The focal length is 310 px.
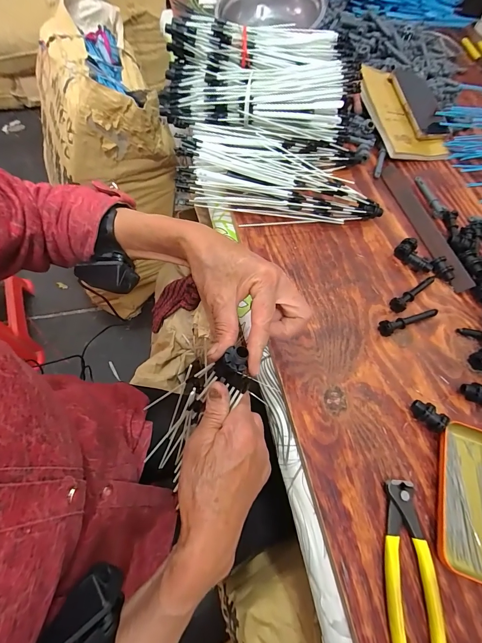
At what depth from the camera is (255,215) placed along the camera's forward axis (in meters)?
0.491

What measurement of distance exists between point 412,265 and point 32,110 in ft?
7.813

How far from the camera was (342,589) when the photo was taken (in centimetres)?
29.0

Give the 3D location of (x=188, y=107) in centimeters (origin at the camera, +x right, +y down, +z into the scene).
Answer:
(-8.7, -35.8, 52.0)

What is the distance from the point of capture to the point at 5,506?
18.4cm

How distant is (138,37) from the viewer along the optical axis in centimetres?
183.2

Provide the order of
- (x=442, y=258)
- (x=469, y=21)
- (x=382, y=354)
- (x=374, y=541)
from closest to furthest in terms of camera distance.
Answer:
(x=374, y=541) → (x=382, y=354) → (x=442, y=258) → (x=469, y=21)

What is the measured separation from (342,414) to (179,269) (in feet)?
2.321

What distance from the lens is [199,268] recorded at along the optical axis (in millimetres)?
286

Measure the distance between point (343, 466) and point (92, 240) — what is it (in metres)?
0.358

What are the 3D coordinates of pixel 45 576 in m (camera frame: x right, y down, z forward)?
(-0.135, 0.176, 0.214)

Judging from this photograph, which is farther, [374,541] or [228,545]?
[374,541]

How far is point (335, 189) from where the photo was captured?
0.467 meters

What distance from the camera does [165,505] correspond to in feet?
1.567

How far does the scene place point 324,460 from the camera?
1.112 ft

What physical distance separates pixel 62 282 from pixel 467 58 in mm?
1559

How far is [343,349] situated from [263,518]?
0.386 m

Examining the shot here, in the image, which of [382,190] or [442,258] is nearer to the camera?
[442,258]

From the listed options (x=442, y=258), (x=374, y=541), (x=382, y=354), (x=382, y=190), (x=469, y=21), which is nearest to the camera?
(x=374, y=541)

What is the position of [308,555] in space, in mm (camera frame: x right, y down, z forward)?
(70, 242, 322)

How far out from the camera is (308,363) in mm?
388

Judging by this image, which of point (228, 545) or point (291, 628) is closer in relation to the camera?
point (228, 545)

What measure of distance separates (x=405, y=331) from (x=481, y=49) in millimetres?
1078
